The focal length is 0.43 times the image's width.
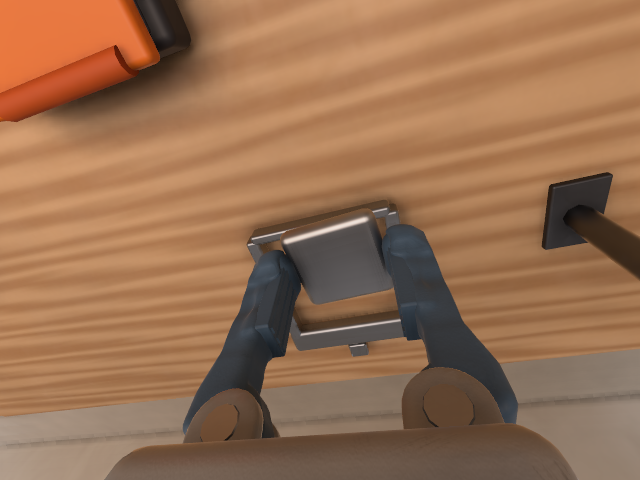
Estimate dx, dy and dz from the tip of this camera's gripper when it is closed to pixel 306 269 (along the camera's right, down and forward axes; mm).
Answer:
(-14, 3, -1)

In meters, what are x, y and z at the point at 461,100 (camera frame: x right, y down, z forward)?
(0.095, -0.094, 0.195)

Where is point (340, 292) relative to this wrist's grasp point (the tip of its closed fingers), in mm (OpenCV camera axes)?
(1, 14, 4)

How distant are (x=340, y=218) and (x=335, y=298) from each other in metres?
0.039

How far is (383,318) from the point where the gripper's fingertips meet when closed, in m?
0.194

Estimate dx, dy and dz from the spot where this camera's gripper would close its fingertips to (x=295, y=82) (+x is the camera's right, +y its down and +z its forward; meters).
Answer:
(-0.025, -0.116, 0.074)

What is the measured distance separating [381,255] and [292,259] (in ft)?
0.119

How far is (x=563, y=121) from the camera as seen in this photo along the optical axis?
0.198 meters

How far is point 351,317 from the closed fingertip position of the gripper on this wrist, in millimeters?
201

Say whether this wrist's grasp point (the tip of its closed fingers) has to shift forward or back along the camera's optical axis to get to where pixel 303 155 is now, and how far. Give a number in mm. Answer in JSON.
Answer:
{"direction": "forward", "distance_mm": 100}

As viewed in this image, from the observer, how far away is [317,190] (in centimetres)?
23.7

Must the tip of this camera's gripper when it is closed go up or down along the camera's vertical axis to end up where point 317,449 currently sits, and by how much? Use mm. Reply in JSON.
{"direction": "down", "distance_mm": 22}

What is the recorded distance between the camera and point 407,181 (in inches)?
8.97

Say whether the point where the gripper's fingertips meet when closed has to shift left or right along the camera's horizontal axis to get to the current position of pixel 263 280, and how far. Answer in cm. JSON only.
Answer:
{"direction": "left", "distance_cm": 3.0}

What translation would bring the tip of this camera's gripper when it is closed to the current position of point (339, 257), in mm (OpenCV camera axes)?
(0, -2, -6)

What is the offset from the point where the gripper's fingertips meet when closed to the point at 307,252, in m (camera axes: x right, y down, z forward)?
(-0.013, -0.004, -0.006)

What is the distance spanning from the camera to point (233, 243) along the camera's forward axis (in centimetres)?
27.1

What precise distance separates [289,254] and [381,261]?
0.122 ft

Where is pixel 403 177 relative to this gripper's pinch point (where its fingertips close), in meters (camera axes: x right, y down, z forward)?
(0.057, -0.058, 0.104)

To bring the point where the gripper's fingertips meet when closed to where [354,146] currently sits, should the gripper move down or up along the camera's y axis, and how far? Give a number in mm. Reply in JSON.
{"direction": "up", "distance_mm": 79}
